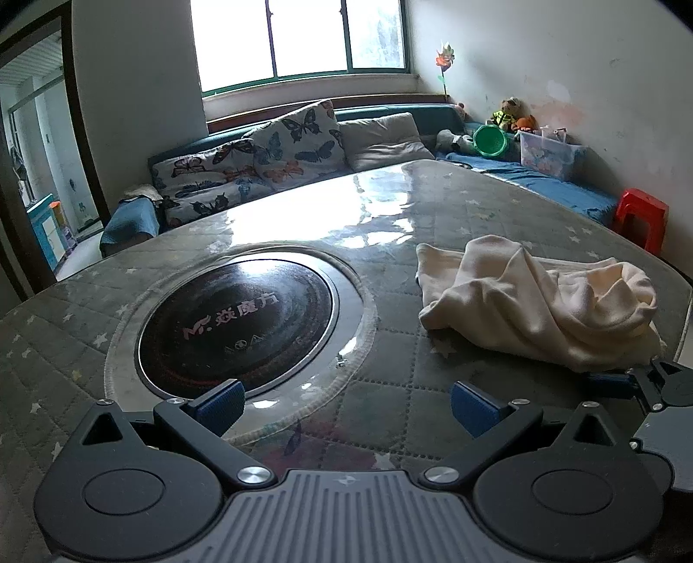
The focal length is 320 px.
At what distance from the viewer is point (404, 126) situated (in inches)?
75.75

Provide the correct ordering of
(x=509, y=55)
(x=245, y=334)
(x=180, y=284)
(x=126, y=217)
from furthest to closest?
(x=509, y=55)
(x=126, y=217)
(x=180, y=284)
(x=245, y=334)

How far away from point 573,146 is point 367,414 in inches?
78.95

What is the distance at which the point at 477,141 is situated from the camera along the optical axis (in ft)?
6.297

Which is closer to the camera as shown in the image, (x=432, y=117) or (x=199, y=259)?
(x=199, y=259)

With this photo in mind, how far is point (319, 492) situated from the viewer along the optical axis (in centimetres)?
5.9

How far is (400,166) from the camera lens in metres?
0.717

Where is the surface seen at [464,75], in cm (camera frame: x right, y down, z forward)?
(96.1, -192.3, 203.7)

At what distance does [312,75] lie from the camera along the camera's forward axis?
228.0cm

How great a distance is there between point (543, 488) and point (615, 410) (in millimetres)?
229

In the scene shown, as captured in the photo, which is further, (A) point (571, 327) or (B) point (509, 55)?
(B) point (509, 55)

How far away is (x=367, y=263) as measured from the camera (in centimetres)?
38.2

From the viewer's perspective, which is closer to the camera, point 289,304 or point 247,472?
point 247,472

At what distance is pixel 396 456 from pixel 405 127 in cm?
220.5

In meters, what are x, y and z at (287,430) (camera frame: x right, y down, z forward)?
(-0.044, 0.089, 0.219)

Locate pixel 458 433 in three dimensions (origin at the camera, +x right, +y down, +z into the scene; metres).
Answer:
(0.077, 0.088, 0.204)

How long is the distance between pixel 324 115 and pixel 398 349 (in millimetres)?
1890

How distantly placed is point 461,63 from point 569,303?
9.117ft

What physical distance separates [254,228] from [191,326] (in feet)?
0.750

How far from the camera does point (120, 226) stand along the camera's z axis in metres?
1.056

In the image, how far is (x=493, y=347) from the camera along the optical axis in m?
0.251

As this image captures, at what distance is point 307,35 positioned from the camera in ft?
6.677

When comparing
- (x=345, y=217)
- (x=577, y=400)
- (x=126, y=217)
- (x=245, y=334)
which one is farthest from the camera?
(x=126, y=217)
